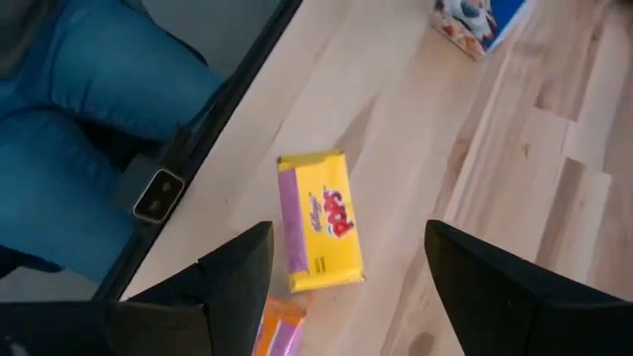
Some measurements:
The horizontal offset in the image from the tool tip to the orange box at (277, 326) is 3.4 cm to the left.
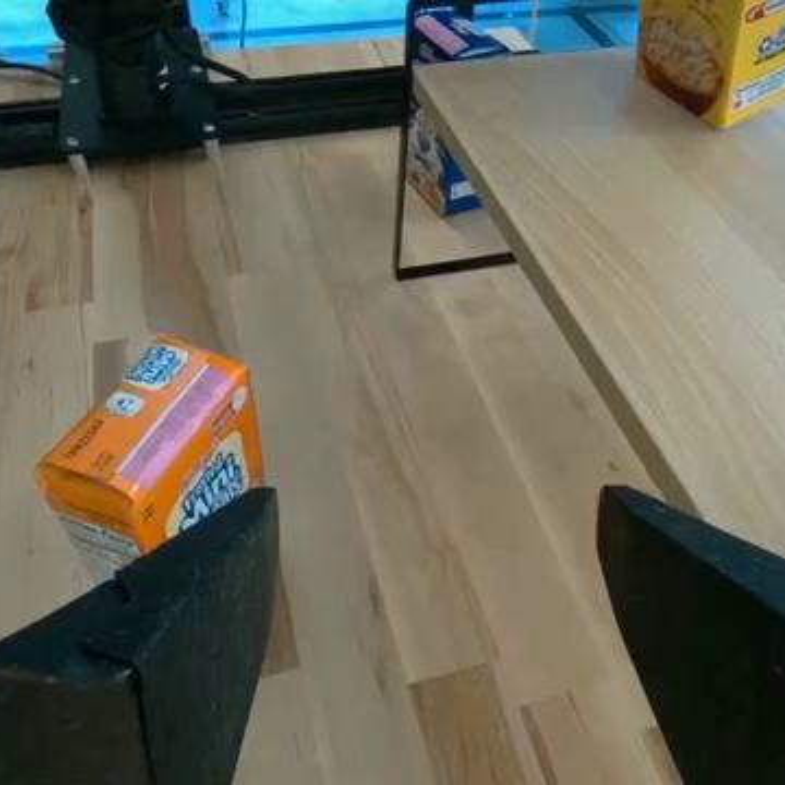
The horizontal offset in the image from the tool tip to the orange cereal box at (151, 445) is 8.8 cm to the left.
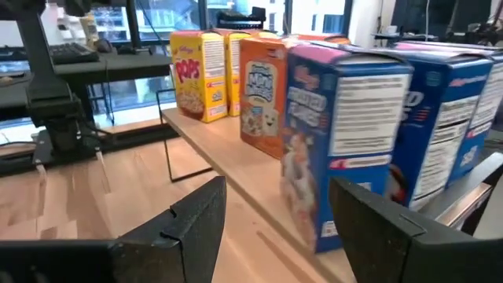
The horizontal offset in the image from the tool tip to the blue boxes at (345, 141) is 3.6 cm to the right.
